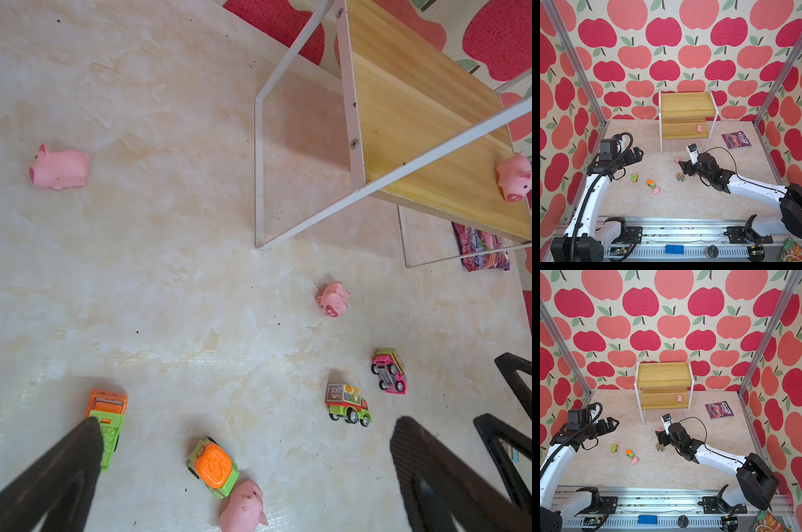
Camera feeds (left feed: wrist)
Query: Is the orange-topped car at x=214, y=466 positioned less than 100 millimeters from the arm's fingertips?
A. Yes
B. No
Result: B
